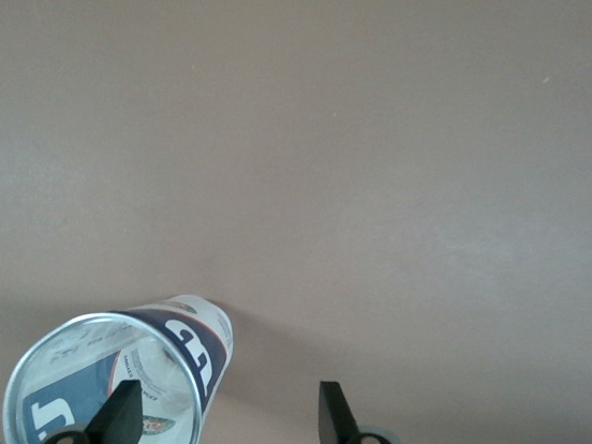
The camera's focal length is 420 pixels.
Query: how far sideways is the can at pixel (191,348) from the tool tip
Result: Left 2.0 cm.
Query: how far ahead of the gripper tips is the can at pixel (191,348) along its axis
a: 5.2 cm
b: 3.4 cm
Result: b
